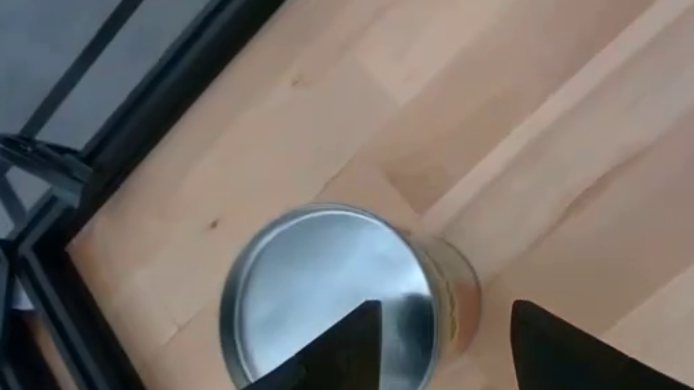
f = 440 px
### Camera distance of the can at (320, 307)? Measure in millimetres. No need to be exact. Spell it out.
One hundred thirty-two millimetres.

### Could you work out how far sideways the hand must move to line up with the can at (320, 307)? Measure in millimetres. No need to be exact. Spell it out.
Thirty-five millimetres left.

